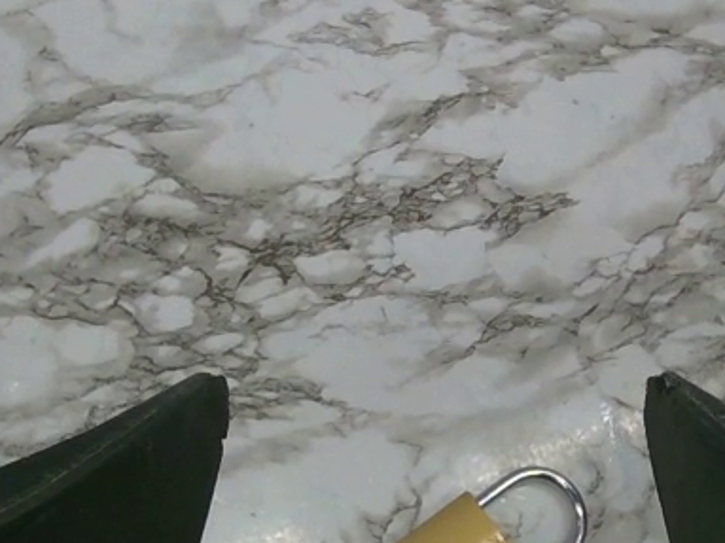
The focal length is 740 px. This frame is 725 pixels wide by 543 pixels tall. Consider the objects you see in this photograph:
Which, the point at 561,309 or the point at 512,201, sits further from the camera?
the point at 512,201

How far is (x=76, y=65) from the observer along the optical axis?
0.491 m

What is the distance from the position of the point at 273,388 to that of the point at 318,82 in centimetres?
20.9

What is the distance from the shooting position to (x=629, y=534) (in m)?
0.384

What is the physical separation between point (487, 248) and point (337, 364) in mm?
118

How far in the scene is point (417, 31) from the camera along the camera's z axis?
1.724ft

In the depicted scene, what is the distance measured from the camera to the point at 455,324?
16.98 inches

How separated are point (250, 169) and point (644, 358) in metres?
0.265

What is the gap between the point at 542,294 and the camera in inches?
17.45

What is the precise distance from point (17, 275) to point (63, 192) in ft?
0.181

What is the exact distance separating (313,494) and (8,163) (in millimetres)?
260

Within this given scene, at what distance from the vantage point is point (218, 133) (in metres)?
0.477

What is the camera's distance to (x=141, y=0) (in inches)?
20.38

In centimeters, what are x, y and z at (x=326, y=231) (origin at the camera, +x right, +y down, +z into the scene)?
(-2.0, -2.3, 45.2)

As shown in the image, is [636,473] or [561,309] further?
[561,309]

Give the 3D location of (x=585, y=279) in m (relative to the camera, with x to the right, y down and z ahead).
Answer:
(0.139, 0.005, 0.449)

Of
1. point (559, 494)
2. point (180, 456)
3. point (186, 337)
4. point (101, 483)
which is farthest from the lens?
point (186, 337)

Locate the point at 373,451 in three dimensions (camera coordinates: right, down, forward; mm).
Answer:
(7, 96, 397)

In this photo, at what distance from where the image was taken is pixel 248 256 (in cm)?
44.2

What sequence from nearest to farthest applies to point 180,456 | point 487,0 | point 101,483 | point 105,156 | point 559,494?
point 101,483
point 180,456
point 559,494
point 105,156
point 487,0

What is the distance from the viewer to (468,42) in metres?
0.525

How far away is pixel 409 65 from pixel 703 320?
0.849ft

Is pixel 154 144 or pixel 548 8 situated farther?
pixel 548 8
